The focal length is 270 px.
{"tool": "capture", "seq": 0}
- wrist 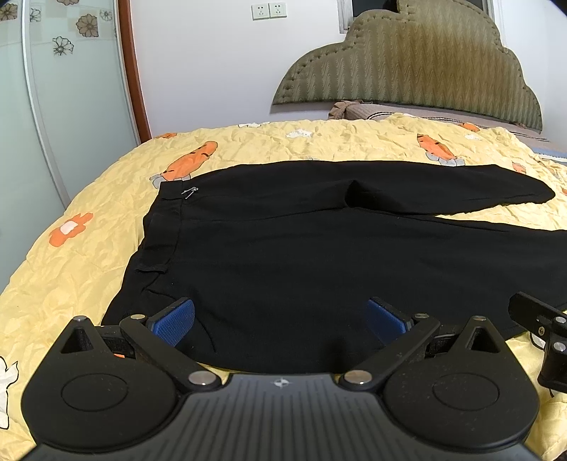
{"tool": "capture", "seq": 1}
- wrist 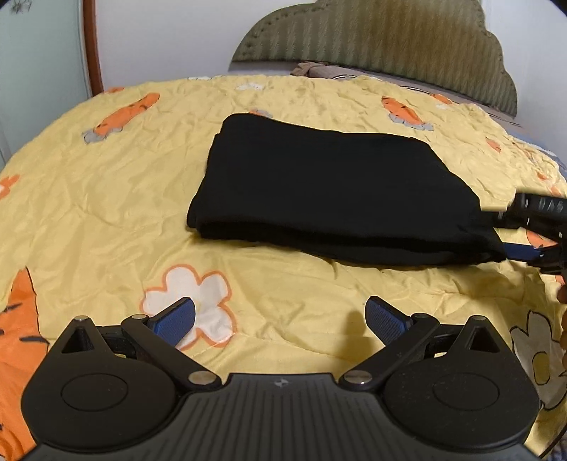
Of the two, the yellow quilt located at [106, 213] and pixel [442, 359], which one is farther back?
The yellow quilt located at [106, 213]
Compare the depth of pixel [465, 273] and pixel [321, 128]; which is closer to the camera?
Pixel [465, 273]
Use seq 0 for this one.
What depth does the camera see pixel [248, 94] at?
51.5 inches
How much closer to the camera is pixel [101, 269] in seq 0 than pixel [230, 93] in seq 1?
8.0 inches
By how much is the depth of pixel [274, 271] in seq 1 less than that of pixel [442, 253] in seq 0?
2.5 inches
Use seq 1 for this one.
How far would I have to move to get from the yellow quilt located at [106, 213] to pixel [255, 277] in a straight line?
6.5 inches
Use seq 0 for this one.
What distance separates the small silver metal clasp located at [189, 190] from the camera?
15.7 inches
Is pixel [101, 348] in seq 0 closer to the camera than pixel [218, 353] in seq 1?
Yes
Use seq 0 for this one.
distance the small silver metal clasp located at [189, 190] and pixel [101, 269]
7.2 inches
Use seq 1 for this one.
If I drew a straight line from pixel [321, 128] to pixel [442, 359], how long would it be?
14.8 inches
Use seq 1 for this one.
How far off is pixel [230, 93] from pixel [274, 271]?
17.3 inches
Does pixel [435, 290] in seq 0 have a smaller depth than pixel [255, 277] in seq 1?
No
